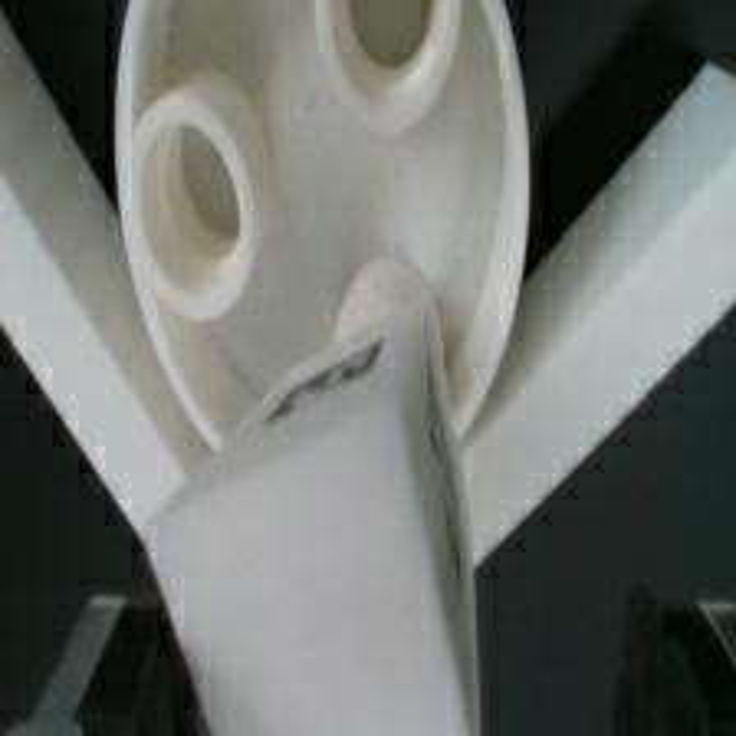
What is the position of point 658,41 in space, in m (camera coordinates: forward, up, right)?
(0.144, 0.050, 0.079)

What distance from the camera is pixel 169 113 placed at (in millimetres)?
125

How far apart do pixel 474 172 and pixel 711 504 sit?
113 mm

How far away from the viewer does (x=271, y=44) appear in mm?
140

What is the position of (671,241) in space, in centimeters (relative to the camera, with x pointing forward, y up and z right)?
(12.8, 1.7, 7.3)

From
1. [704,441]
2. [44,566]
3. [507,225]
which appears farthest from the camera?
[44,566]

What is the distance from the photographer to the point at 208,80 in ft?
0.445

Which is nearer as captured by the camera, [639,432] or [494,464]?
[494,464]

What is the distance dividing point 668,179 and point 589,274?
0.023 meters

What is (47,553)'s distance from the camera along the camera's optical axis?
0.648 feet

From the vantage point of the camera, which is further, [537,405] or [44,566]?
[44,566]

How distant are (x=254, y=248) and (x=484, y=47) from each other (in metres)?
0.065

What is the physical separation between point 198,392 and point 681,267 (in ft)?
0.425

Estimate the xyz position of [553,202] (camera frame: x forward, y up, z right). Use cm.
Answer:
(15.6, 2.7, 5.4)

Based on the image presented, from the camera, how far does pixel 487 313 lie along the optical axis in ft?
0.472

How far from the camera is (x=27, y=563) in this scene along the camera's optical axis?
0.653 ft

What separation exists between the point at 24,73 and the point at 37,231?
0.107 ft

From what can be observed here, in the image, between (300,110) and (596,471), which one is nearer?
(300,110)

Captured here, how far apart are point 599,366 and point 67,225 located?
0.146 m

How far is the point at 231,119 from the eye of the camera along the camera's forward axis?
0.130 m

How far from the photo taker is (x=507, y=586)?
0.193 m

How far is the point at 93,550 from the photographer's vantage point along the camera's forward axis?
0.196m

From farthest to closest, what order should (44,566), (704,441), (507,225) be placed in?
(44,566)
(704,441)
(507,225)
